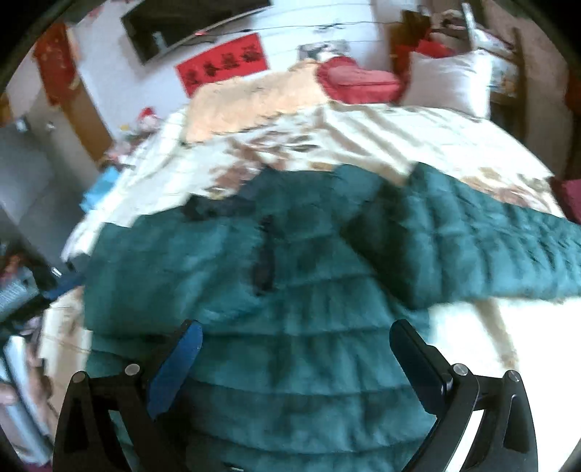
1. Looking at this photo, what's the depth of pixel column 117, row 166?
87.9 cm
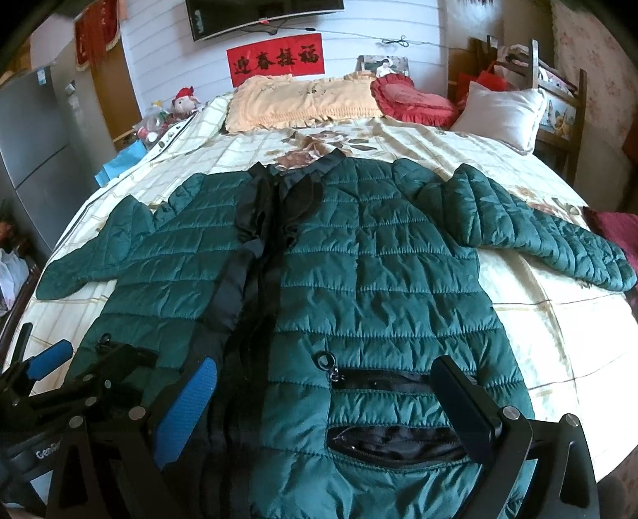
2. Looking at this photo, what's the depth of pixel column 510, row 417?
5.2 cm
